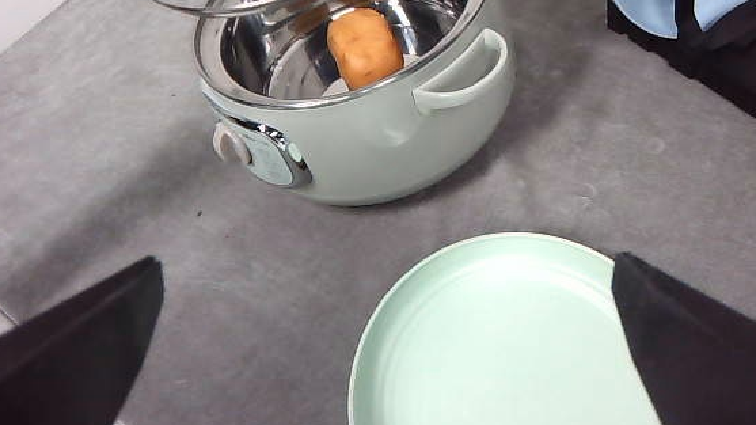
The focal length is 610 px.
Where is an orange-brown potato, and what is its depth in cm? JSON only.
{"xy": [363, 44], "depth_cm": 48.5}
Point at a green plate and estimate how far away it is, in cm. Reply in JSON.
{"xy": [492, 353], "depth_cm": 38.9}
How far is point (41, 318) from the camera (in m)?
0.09
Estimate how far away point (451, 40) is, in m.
0.40
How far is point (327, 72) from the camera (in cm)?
56.7
